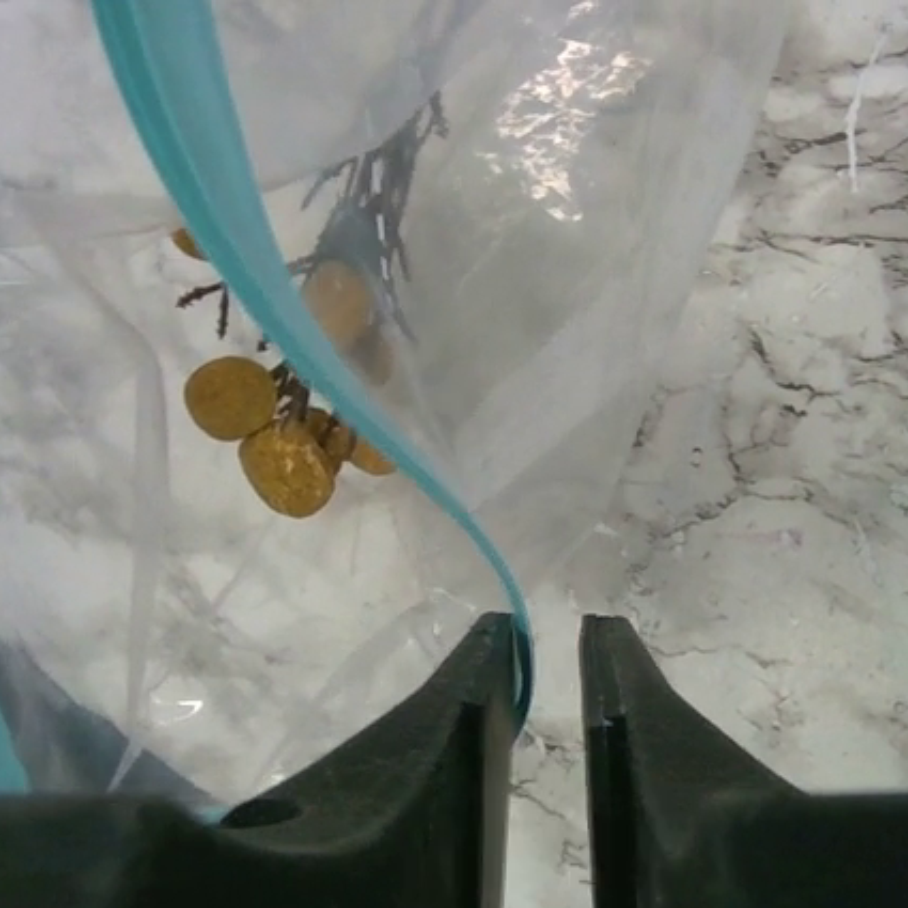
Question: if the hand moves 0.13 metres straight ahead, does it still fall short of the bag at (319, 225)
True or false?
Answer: true

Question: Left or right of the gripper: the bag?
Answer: left

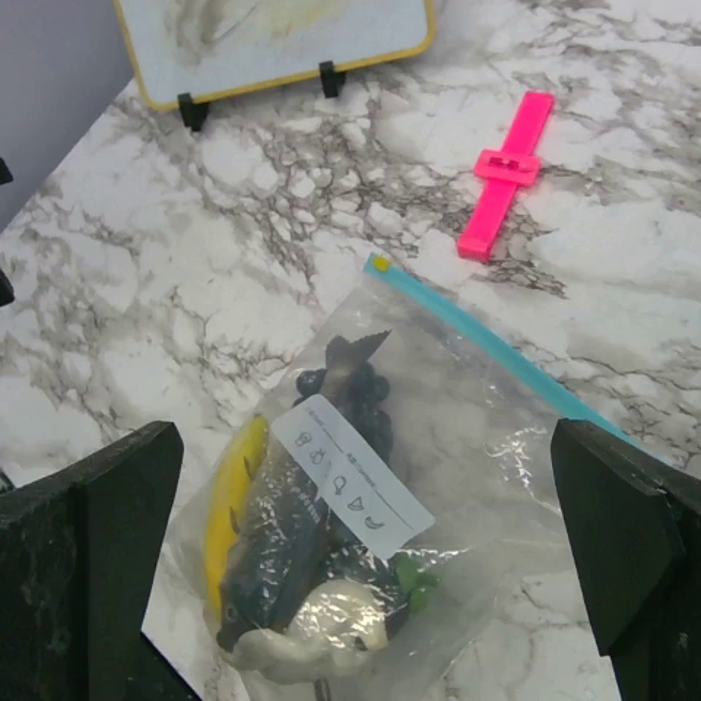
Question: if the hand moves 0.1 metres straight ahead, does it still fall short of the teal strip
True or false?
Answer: true

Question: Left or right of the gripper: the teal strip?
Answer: right

